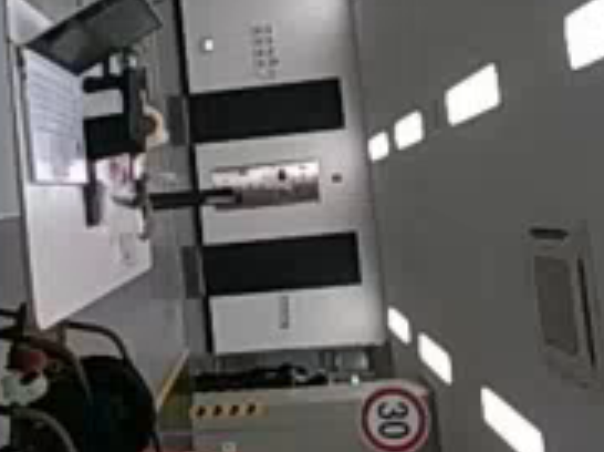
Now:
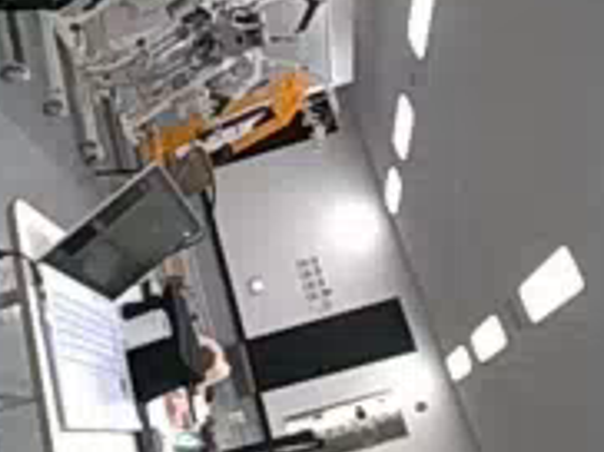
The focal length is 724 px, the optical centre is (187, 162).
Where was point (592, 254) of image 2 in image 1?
[514, 76]
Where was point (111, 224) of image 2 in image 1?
[86, 20]
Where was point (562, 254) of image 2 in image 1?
[489, 70]
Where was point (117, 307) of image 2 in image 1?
[80, 81]
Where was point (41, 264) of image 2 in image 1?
[24, 48]
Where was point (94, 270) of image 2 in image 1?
[65, 54]
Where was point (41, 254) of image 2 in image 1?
[25, 40]
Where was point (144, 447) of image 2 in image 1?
[89, 196]
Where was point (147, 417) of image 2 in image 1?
[94, 172]
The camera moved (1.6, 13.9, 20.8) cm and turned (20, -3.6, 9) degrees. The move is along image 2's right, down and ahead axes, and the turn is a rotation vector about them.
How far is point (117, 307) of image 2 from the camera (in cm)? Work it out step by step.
Match in image 1: (80, 81)
Lens distortion: small
With the camera's turn undone = (80, 81) rotated by (-20, 3.6, -9) degrees = (133, 351)
Parallax in y = 351 - 307 = 44 px
Pixels from centre = 351 - 162 = 189 px
Depth = (focal length × move down - pixels from centre × move ahead) / parallax = (724 × 13.9 - 189 × 20.8) / 44 = (10063.6 - 3931.2) / 44 = 6132.4 / 44 = 139.4 cm
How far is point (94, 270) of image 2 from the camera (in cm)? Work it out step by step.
Match in image 1: (65, 54)
Lens distortion: small
With the camera's turn undone = (65, 54) rotated by (-20, 3.6, -9) degrees = (115, 326)
Parallax in y = 326 - 270 = 56 px
Pixels from centre = 326 - 162 = 164 px
Depth = (focal length × move down - pixels from centre × move ahead) / parallax = (724 × 13.9 - 164 × 20.8) / 56 = (10063.6 - 3411.2) / 56 = 6652.4 / 56 = 118.8 cm
